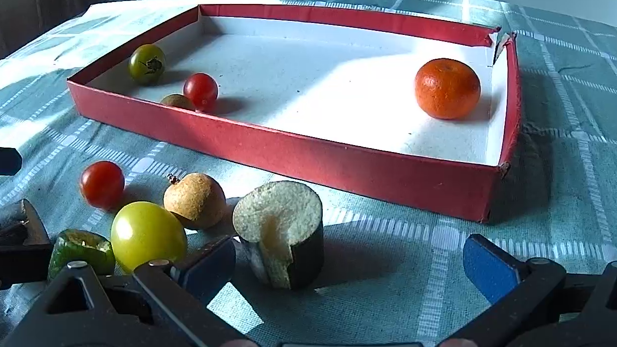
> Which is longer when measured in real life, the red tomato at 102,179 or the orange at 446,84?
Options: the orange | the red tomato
the orange
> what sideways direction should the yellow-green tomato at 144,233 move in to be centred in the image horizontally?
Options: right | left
right
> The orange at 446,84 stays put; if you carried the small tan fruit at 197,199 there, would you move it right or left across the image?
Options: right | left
right
